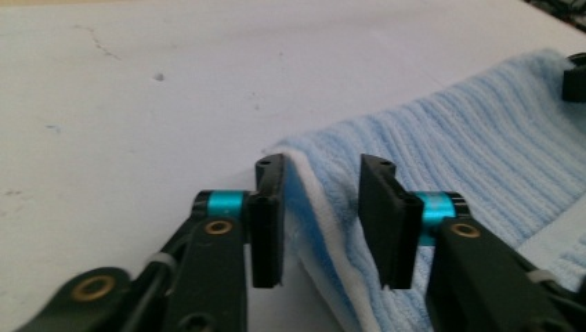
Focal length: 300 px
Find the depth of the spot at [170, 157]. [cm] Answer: Maybe 14.0 cm.
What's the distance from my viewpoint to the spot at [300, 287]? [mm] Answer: The spot at [300, 287] sits about 106 mm away.
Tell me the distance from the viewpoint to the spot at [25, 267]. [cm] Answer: I'd say 10.0 cm.
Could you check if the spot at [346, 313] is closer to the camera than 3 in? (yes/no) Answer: No.
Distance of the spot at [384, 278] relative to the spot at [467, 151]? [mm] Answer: Estimated: 135 mm.
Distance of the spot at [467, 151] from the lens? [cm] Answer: I'd estimate 18.2 cm.
